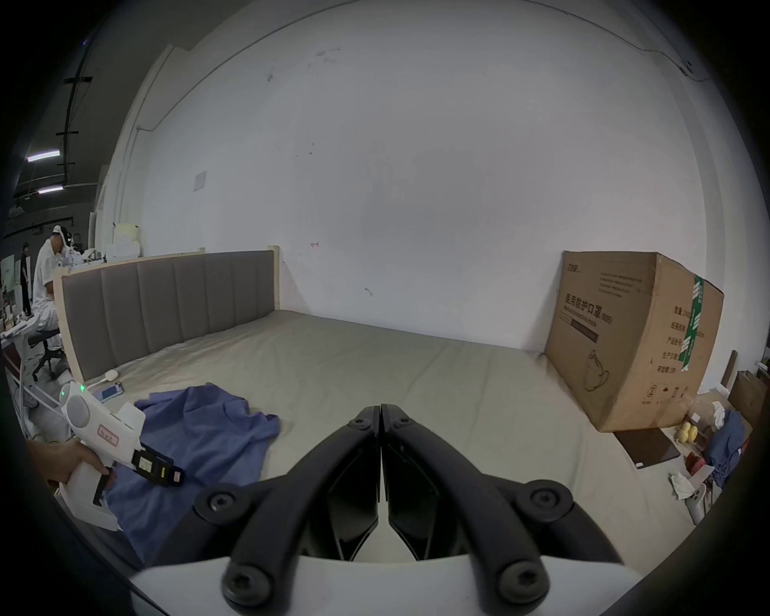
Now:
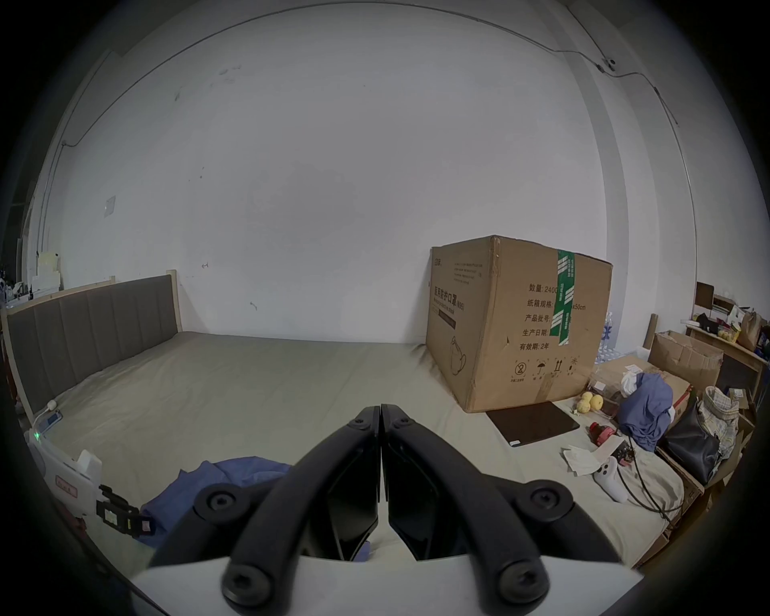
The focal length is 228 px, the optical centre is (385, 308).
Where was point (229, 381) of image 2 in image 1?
[349, 373]
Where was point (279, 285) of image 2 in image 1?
[400, 272]
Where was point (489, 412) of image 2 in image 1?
[615, 432]
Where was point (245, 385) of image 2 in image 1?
[370, 380]
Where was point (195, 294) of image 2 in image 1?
[299, 272]
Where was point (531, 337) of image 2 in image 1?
[666, 360]
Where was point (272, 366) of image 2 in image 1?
[396, 360]
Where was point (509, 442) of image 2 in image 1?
[635, 463]
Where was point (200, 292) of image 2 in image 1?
[305, 271]
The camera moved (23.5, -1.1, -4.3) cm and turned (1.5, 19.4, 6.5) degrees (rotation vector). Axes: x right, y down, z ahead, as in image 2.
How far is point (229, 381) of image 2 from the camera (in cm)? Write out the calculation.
In image 1: (349, 373)
Lens distortion: too large to triangulate
Depth ≈ 64.7 cm
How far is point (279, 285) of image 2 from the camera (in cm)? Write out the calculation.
In image 1: (400, 272)
Lens distortion: too large to triangulate
Depth ≈ 108.6 cm
